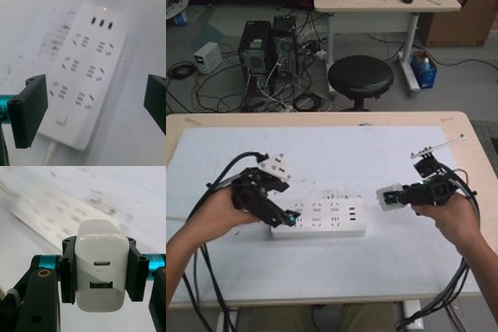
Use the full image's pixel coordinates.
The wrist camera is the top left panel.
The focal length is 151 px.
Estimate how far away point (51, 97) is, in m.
0.205
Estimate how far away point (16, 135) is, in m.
0.076
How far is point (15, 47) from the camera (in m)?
0.263
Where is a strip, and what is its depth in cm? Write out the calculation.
Pixel: (85, 79)
Opposite edges: (53, 64), (109, 84)
Apparent size = √((109 - 53)² + (84 - 64)²) = 59 px
Actual size ≈ 8.5 cm
Distance = focal length × actual size / apparent size = 151 × 8.5 / 59 = 21.8 cm
